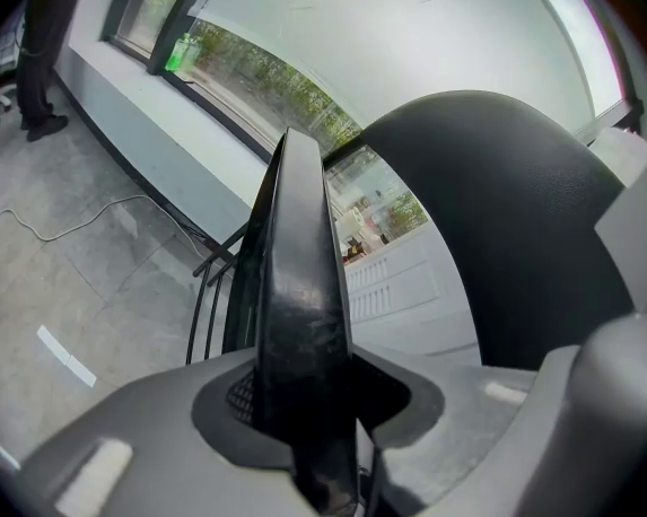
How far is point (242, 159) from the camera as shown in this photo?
540mm

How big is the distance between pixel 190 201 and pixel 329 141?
0.607m

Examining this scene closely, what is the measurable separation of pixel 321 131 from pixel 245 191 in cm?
41.0

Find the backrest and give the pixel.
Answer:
(515,239)

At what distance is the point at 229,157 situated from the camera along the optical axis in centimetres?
49.9

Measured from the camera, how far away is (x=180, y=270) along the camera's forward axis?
567 mm

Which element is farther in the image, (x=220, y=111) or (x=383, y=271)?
(x=220, y=111)

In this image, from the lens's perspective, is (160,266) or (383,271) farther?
(160,266)

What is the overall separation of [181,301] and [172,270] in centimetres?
13.5

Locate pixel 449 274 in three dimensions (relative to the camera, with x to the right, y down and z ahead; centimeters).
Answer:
(18.8, 2.5, 22.4)

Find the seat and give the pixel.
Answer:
(504, 216)

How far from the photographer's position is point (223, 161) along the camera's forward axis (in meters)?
0.470

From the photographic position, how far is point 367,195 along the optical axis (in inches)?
31.84

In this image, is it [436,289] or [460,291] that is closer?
[460,291]

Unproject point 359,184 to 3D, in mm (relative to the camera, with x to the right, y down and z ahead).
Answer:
(173, -349, 766)

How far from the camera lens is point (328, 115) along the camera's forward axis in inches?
22.11

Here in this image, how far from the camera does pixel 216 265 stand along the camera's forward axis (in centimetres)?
69.2

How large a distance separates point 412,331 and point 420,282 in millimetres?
79

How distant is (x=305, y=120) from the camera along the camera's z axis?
58.7cm
